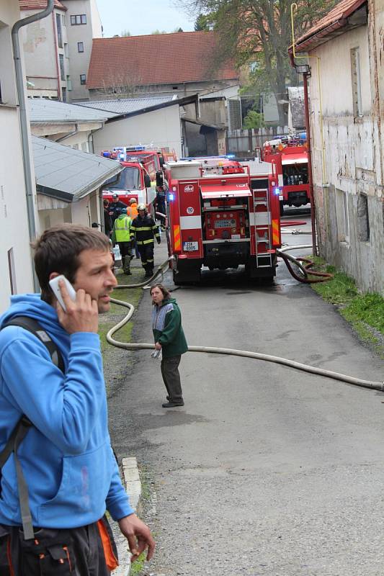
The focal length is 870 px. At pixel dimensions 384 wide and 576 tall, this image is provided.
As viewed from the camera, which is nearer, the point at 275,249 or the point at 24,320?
the point at 24,320

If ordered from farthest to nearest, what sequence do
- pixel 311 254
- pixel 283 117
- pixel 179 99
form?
1. pixel 283 117
2. pixel 179 99
3. pixel 311 254

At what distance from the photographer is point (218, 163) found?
20516 millimetres

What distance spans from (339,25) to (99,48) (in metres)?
60.0

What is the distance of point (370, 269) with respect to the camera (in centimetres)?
1697

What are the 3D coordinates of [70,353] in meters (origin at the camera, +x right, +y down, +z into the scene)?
(-0.36, 0.20, 2.60)

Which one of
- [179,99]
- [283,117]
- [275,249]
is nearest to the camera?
[275,249]

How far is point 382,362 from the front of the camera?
1252cm

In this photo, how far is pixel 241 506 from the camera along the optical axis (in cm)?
671

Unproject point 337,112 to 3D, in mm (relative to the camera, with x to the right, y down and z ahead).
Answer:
(3317, -3998, 19781)

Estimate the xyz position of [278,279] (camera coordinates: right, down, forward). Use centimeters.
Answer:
(213, -20, 2134)

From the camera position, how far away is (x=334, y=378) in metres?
11.5

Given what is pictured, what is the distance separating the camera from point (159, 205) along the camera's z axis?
34219mm

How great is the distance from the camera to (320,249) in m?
23.2

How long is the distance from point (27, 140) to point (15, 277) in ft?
7.32

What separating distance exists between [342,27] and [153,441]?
11266 millimetres

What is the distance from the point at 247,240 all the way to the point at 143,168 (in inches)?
454

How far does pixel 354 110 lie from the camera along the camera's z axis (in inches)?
707

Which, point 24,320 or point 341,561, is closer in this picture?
point 24,320

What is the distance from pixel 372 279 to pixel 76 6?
61687 mm

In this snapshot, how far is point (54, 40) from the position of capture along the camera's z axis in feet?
206

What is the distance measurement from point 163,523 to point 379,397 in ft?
16.2
